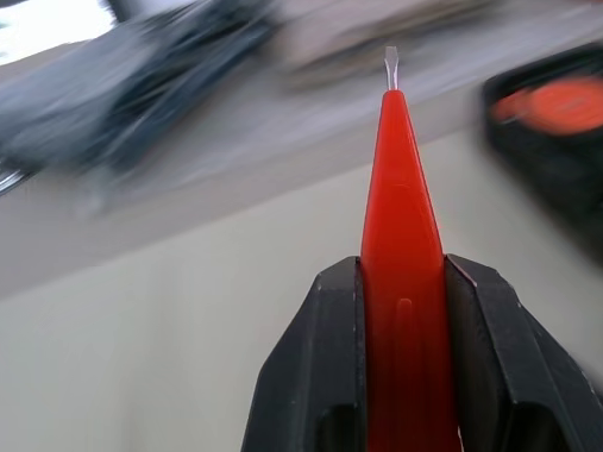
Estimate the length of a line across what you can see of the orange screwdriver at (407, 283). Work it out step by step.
Real size ≈ 1.5 cm
Edge pixels: (363, 285), (444, 283)
Size in the image = √((444 − 363)² + (285 − 283)²) = 81 px
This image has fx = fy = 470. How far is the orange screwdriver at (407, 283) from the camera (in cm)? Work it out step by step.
Distance = focal length × real size / size in the image = 470 × 1.5 / 81 = 8.7 cm
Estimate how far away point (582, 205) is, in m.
0.177
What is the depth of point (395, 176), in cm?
10.1
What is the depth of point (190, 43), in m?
0.315
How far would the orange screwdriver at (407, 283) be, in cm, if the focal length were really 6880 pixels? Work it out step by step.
Distance = focal length × real size / size in the image = 6880 × 1.5 / 81 = 127.4 cm
